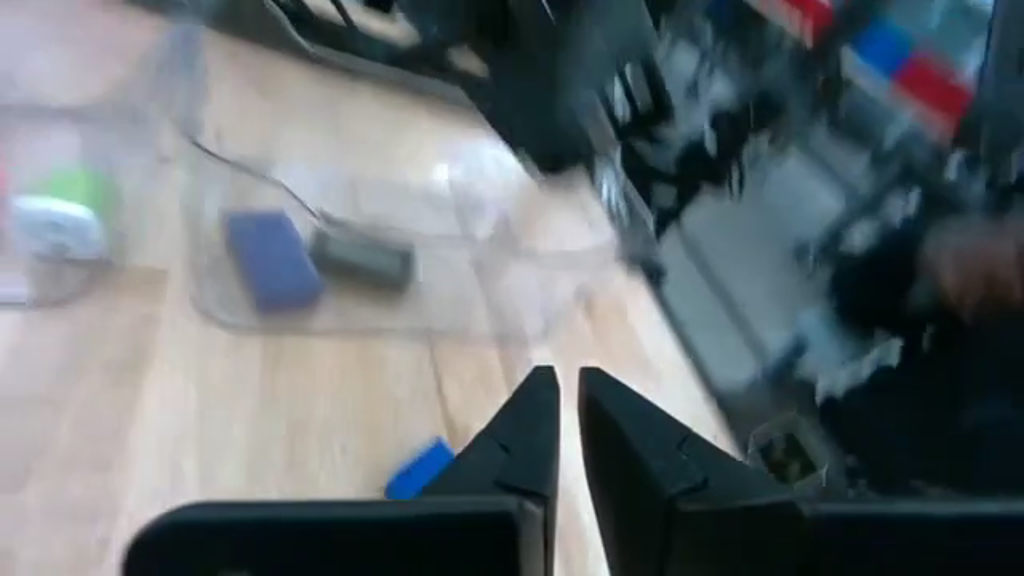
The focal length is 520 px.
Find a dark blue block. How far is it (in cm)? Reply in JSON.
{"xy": [282, 280], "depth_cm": 28.9}
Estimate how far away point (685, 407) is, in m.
0.395
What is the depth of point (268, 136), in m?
0.376
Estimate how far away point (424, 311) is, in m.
0.332
